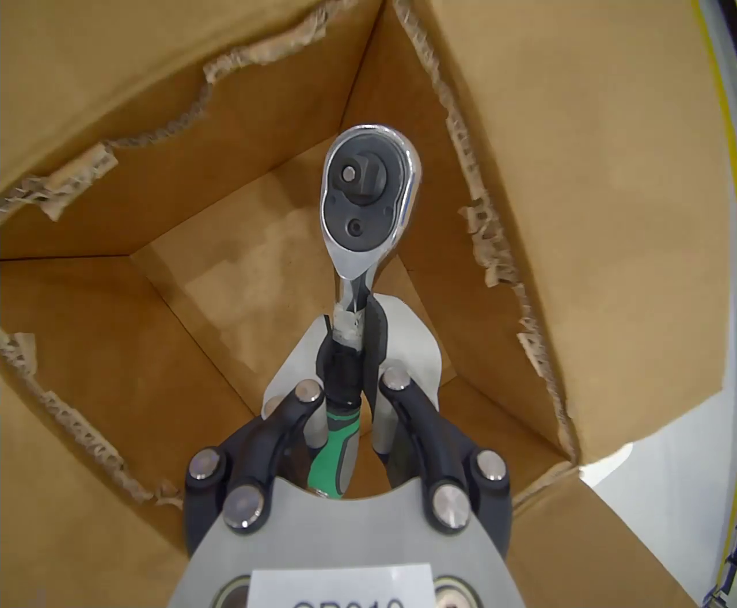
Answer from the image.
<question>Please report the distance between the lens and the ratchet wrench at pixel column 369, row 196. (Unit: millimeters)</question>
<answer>About 91 millimeters</answer>
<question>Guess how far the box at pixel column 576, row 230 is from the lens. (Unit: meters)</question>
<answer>About 0.145 meters</answer>
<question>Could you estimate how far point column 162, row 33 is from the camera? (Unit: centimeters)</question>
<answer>About 8.5 centimeters</answer>
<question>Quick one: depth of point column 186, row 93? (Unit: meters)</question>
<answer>About 0.105 meters</answer>
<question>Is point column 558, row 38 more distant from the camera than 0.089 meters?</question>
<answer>Yes</answer>
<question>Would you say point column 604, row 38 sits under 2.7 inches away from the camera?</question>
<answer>No</answer>
